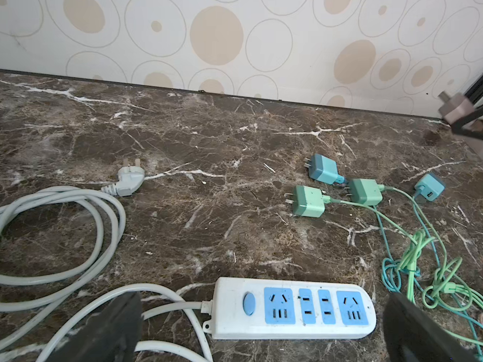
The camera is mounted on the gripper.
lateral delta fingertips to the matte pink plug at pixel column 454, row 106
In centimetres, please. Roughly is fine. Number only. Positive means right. +30
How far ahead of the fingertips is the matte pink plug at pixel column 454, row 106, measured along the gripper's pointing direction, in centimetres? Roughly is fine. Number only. 31
